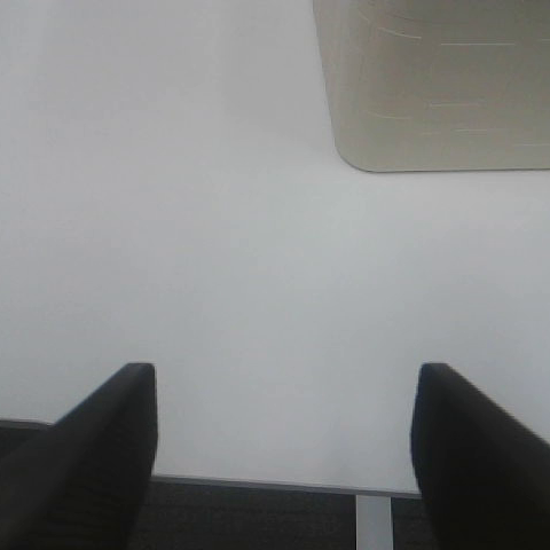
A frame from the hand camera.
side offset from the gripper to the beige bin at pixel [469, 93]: 127 mm right
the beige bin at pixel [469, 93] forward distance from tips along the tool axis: 290 mm
